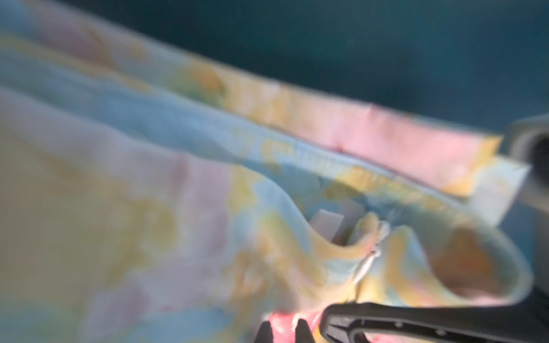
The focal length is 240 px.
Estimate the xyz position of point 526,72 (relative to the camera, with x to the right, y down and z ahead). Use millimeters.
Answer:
(148, -54, 137)

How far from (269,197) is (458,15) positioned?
0.361 feet

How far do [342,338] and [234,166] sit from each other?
0.308ft

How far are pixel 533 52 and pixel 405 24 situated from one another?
10.6 centimetres

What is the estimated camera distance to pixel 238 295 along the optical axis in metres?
0.09

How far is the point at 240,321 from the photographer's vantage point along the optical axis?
90mm

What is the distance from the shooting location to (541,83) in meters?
0.15

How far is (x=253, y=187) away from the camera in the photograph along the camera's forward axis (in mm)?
87

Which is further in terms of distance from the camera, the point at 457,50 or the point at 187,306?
the point at 457,50

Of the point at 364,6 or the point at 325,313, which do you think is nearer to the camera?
the point at 364,6

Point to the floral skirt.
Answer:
[132, 216]

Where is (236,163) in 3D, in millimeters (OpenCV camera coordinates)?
(-13, -2, 86)

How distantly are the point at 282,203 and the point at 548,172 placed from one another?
9.3cm

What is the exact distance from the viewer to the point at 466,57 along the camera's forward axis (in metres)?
0.11

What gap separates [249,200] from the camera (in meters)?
0.09

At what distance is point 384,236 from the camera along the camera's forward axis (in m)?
0.10

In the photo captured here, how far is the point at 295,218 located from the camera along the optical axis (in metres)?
0.09
